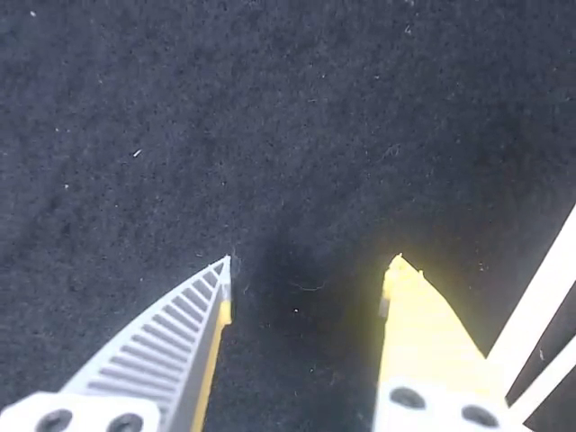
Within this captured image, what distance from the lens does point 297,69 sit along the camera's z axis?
141 millimetres

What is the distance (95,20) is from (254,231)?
0.09m

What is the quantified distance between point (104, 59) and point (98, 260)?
0.223 feet

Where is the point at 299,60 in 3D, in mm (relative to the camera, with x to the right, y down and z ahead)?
(7, -51, 141)

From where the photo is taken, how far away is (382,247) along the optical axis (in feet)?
0.49

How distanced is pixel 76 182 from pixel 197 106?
0.05 meters

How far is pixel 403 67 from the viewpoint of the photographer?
144mm

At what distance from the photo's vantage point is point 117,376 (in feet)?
0.26

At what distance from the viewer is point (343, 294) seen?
14.8cm

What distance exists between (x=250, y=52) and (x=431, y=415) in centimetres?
11.8

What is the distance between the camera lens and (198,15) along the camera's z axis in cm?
13.8

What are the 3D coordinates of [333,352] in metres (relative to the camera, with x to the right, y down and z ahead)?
(0.020, 0.052, 0.150)

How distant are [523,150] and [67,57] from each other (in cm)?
16.2

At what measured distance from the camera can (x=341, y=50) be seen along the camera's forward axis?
0.465 ft

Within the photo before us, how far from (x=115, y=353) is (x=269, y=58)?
0.10 meters

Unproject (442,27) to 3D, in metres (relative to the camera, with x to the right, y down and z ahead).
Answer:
(0.058, -0.064, 0.144)

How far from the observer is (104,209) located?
142 millimetres

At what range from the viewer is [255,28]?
5.48 inches
